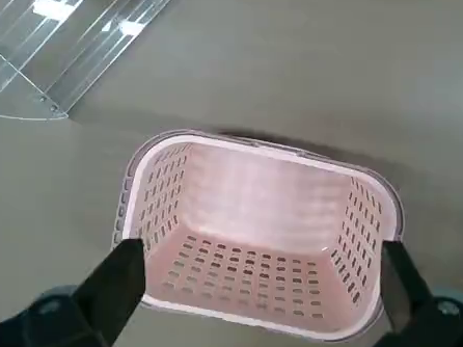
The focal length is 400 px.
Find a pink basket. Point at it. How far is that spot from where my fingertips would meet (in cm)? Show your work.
Where the fingertips would meet: pixel (264, 246), depth ≈ 15.6 cm
Pink basket: pixel (262, 234), depth ≈ 60.0 cm
Ahead = object depth - fingertip depth = 60.0 - 15.6 = 44.4 cm
Right of the fingertips ≈ -2.8 cm
Down from the fingertips ≈ 12.6 cm
Straight-line distance = √(ahead² + right² + down²) = √(44.4² + (-2.8)² + 12.6²) = 46.2 cm
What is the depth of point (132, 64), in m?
0.58
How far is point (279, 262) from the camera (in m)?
0.57
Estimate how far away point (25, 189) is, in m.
0.60
